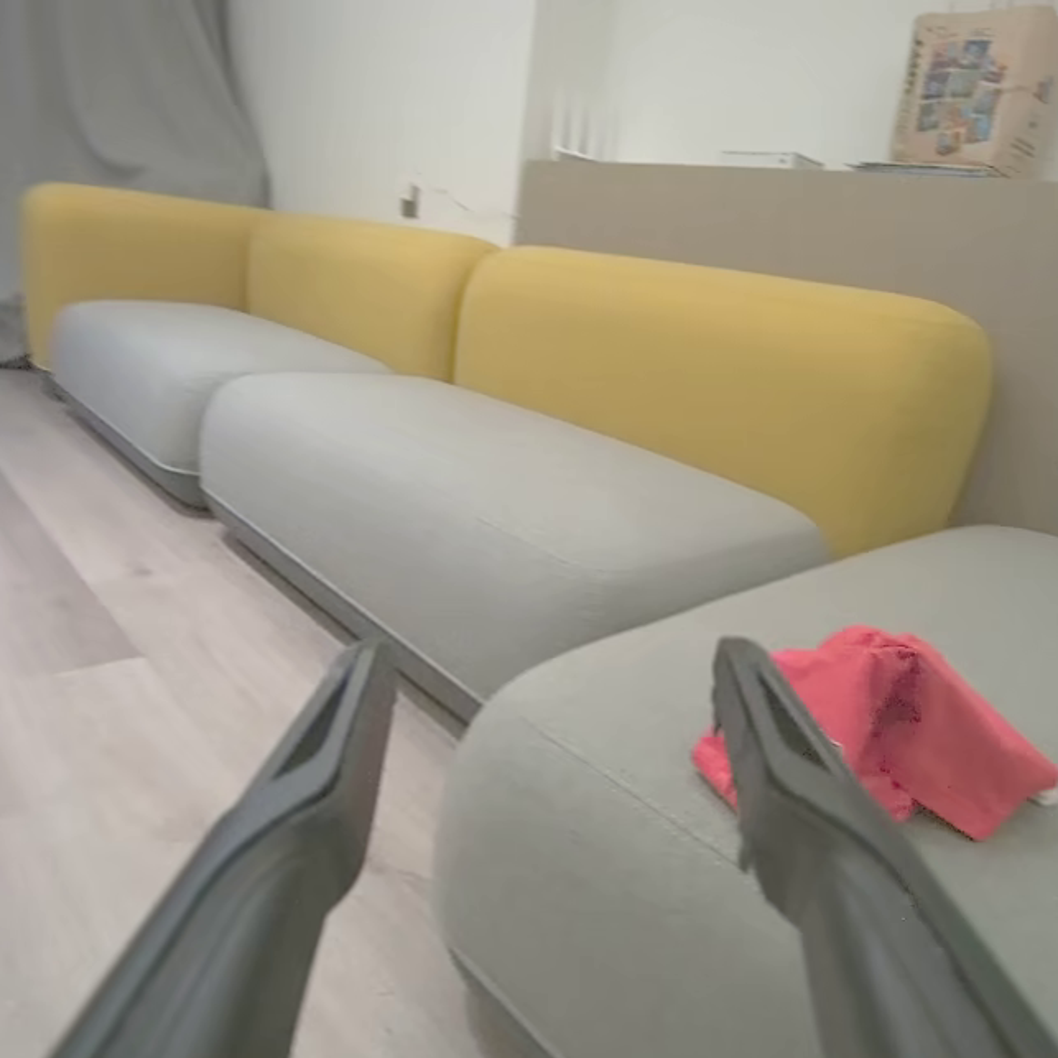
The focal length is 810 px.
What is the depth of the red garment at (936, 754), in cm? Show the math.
Real size ≈ 14.5 cm
Endpoints: (822, 645), (1003, 818)
Apparent size = sqrt((1003 - 822)^2 + (818 - 645)^2) = 250 px
Distance from the camera = focal length * real size / apparent size = 810 * 14.5 / 250 = 47.0 cm
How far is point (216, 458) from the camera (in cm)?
156.2
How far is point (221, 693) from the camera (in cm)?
114.4
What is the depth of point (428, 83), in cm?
231.7
